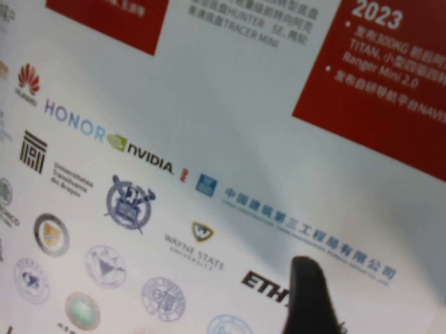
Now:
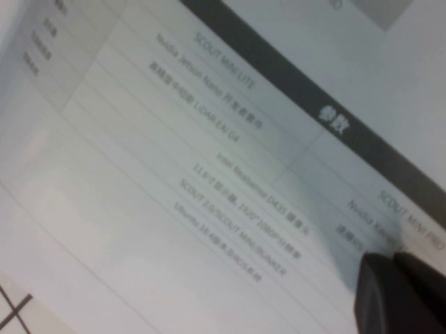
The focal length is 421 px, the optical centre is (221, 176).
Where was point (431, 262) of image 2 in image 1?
[336, 269]
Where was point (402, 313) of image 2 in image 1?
on the gripper
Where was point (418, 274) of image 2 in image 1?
on the gripper
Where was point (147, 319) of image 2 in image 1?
out of view
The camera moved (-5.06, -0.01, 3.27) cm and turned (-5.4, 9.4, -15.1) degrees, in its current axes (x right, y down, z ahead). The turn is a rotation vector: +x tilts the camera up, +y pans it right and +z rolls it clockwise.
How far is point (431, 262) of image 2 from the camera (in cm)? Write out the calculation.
Match in image 1: (336, 269)
Lens distortion: small
Corrected for the turn = (336, 269) rotated by (5.4, -9.4, 15.1) degrees = (242, 243)
Disparity in x = 242 - 431 = -189 px
Pixels from centre = 242 - 221 = 21 px
Depth = (focal length * move right - pixels from centre * move ahead) / disparity = (421 * (-5.06) - 21 * 3.27) / (-189) = (-2130.26 - 68.67) / (-189) = -2198.93 / (-189) = 11.6 cm
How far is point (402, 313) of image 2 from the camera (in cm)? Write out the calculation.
Match in image 1: it moves with the camera, so can't triangulate
Estimated depth ~ 8.7 cm
